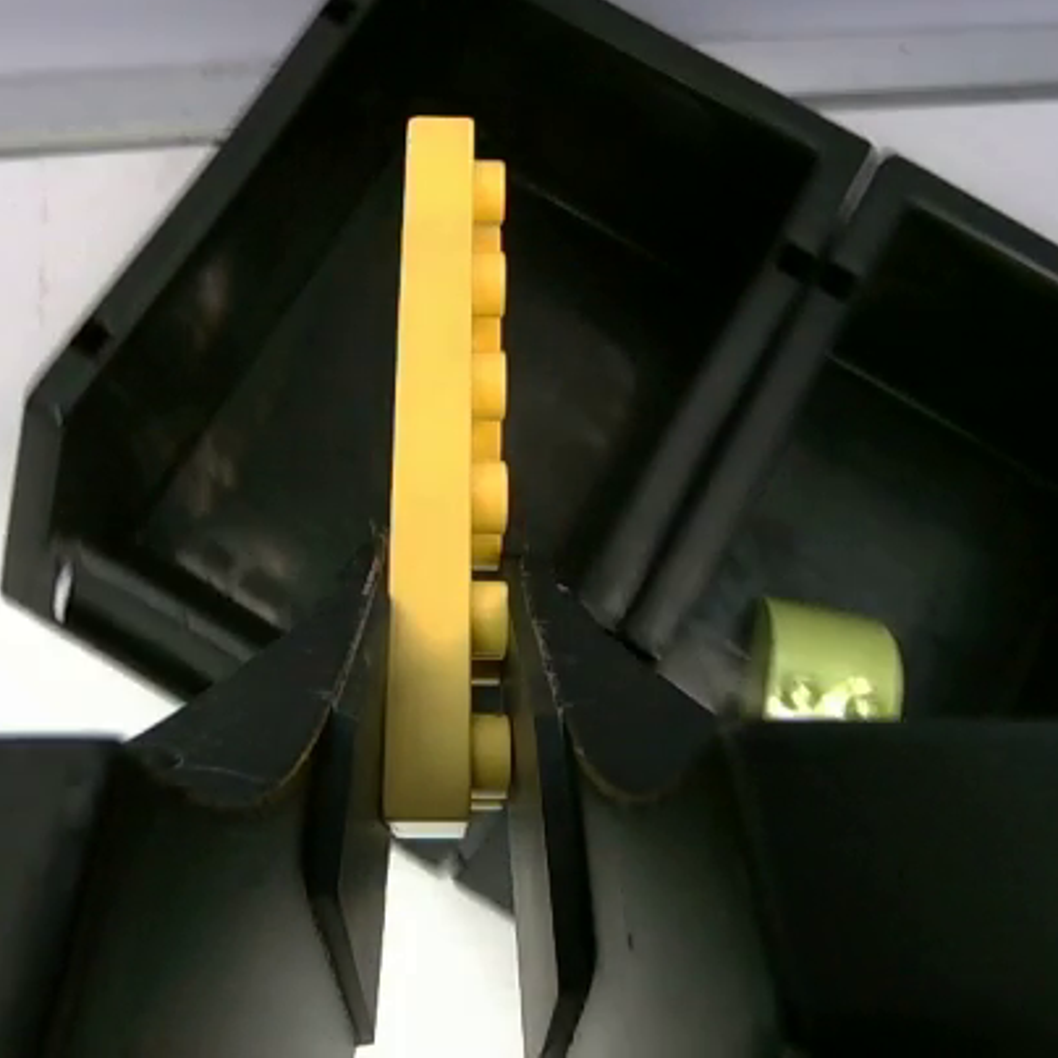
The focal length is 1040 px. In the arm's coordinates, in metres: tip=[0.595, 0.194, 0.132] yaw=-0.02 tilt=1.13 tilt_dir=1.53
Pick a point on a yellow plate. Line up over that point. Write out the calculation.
Yellow plate: pixel (443, 456)
Going straight down, the gripper lands at: (449, 569)
Error right in the image ≈ -0.001 m
Error up in the image ≈ 0.010 m
Image right, in the arm's axes = (cos(yaw), sin(yaw)) = (cos(-0.02), sin(-0.02)) = (1.000, -0.020)
Image up, in the arm's axes = (-sin(yaw), cos(yaw)) = (0.020, 1.000)
Move = error right * image right + error up * image up = -0.001 * (1.000, -0.020) + 0.010 * (0.020, 1.000) = (-0.001, 0.010) m
Goal = tip + move = (0.595, 0.194) + (-0.001, 0.010) = (0.594, 0.204) m
Length of the move = sqrt((-0.001)^2 + 0.010^2) = 0.010 m
Lined up before moving (within 0.02 m)? 0.010 < 0.02, so yes
